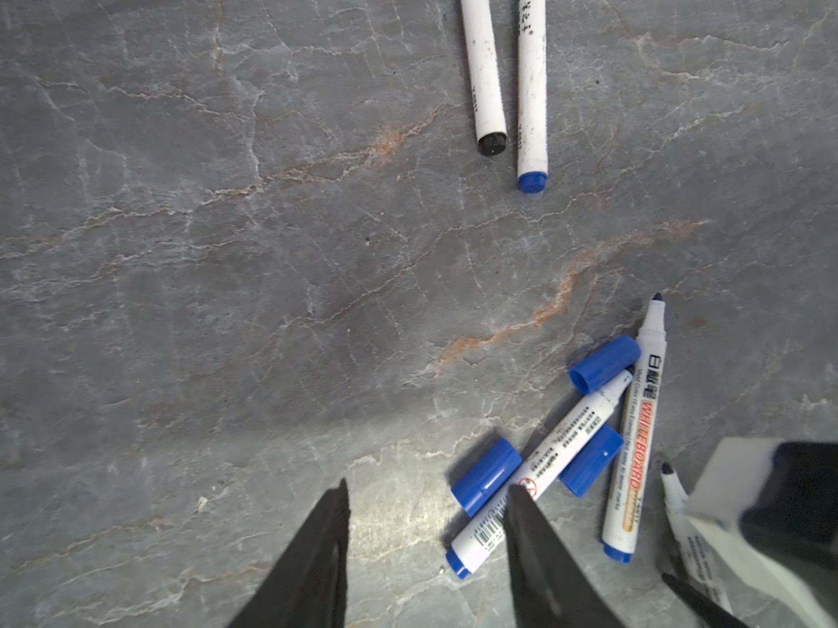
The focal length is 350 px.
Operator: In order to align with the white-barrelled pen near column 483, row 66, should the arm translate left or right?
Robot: right
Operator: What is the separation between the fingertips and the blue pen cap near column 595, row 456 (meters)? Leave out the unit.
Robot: 0.116
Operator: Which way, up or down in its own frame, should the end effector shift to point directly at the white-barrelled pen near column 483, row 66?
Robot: up
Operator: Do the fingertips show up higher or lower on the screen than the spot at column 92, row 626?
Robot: higher
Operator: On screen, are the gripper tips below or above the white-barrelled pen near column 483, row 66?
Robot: below
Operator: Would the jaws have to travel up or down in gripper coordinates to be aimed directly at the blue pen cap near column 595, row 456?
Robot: down
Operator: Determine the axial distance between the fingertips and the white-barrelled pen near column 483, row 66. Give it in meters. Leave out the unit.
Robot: 0.138
